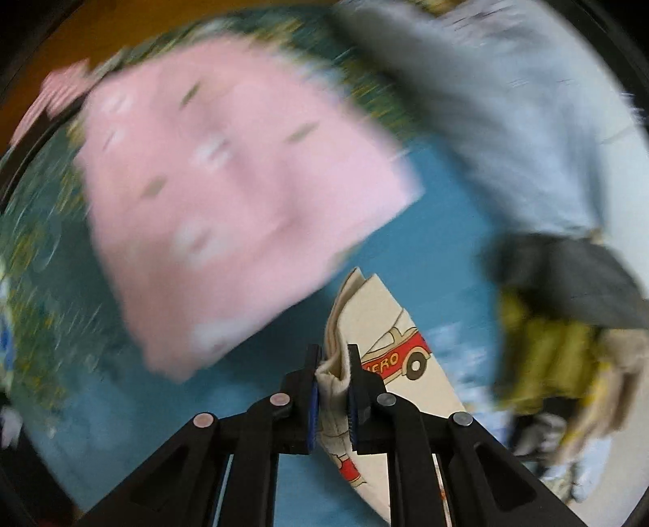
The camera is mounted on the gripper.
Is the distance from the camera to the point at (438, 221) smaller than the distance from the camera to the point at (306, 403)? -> No.
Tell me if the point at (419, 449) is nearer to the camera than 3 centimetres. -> No.
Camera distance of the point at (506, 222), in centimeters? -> 34.5 centimetres.
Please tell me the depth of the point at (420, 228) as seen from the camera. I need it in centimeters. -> 30.3 centimetres.
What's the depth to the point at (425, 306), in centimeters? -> 28.7 centimetres.
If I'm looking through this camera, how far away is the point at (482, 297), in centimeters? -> 31.2 centimetres.
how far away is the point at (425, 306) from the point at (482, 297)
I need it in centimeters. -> 10.8 centimetres.
